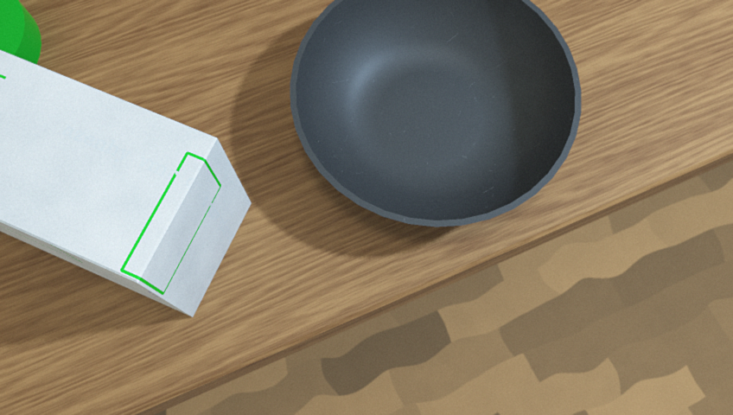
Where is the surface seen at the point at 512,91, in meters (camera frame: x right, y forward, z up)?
(0.077, 0.347, 0.062)

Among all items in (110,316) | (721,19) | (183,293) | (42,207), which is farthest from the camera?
(721,19)

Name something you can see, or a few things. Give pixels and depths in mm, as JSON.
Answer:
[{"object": "bowl", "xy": [436, 105], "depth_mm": 350}]

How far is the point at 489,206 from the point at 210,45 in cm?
18.1

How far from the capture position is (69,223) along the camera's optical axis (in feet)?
0.814

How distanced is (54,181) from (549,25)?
0.239 metres

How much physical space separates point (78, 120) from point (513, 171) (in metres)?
0.201

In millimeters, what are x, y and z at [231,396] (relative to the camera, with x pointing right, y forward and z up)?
(-211, 1017, -295)

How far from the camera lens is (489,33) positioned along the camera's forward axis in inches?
13.75

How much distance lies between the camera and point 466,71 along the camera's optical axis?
1.168 ft

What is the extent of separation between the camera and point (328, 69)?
1.114 feet

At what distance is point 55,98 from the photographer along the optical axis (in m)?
0.265

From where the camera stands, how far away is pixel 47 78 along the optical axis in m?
0.268

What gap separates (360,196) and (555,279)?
83.9cm

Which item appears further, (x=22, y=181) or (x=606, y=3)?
(x=606, y=3)

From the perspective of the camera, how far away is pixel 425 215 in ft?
1.012

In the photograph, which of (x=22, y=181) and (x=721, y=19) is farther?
(x=721, y=19)

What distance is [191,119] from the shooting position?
352mm
